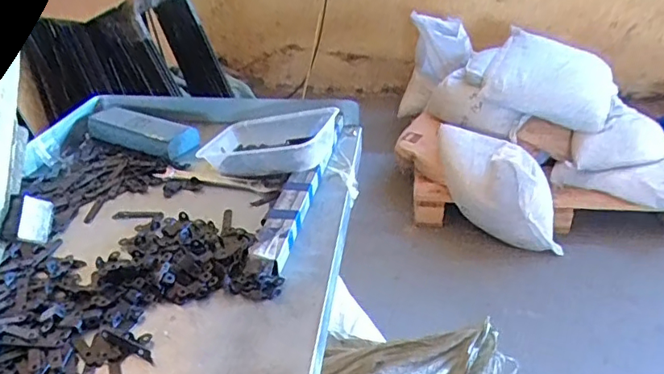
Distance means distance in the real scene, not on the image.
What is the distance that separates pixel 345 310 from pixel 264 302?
100.8 centimetres

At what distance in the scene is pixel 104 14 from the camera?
1596 millimetres

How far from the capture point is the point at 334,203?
60.2cm

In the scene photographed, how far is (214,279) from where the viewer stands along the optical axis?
486mm

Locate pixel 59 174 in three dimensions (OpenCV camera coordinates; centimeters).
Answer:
(-33.8, -1.5, 67.3)

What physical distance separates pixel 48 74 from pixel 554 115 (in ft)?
6.024

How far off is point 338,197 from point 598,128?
6.266 feet

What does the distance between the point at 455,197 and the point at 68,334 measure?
165.2 cm

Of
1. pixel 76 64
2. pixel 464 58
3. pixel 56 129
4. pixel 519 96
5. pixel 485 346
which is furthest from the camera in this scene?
pixel 464 58

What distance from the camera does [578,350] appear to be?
1.534m

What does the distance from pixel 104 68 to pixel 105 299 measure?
1396mm

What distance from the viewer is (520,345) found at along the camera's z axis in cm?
154.8

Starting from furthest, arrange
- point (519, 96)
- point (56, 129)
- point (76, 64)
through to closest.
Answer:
point (519, 96) > point (76, 64) > point (56, 129)

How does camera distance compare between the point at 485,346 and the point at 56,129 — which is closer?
the point at 56,129

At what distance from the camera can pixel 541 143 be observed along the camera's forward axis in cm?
216.9

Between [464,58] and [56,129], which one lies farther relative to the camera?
[464,58]

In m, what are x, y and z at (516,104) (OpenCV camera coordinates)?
(0.704, -0.316, 2.074)

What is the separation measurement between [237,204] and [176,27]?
4.741ft

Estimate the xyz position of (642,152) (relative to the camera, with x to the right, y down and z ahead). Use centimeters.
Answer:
(124.2, -13.7, 216.7)

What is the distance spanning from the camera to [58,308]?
0.464 meters

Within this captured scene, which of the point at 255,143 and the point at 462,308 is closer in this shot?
the point at 255,143

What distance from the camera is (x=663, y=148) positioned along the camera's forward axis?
236.6cm

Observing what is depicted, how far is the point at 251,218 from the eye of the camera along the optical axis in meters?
0.584
